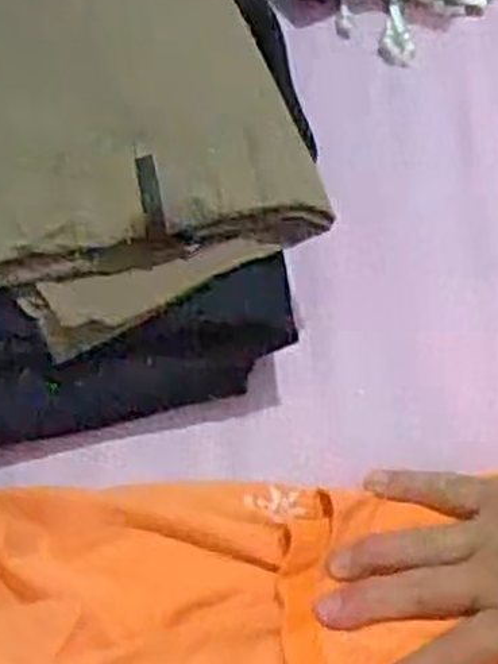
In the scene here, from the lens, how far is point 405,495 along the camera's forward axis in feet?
1.575

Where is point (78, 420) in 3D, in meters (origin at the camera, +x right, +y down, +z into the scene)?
(-0.080, 0.042, 0.485)

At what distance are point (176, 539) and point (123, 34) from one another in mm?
250

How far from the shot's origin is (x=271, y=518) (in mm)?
463

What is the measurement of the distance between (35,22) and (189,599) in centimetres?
28.4

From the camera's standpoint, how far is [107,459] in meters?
0.490

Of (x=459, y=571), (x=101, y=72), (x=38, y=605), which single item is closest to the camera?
(x=38, y=605)

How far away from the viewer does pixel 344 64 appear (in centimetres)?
59.0

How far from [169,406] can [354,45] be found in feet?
0.840

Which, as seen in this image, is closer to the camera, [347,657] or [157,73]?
[347,657]

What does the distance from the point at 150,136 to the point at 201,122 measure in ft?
0.090

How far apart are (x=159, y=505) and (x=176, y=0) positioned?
26.1cm

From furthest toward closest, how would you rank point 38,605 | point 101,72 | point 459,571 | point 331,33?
point 331,33
point 101,72
point 459,571
point 38,605

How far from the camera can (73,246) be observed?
1.484 feet

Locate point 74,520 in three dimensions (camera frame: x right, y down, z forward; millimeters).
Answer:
(-75, 81, 443)

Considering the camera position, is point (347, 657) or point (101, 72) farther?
point (101, 72)

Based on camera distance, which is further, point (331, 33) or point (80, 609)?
point (331, 33)

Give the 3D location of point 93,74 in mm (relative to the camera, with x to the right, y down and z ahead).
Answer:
(-75, -124, 494)

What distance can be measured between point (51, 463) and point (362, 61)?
0.293 metres

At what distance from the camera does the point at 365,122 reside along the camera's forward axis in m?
0.565

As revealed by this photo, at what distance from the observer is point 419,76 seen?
0.593m

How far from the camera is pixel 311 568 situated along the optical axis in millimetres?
457

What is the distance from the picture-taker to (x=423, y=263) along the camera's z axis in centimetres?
54.5
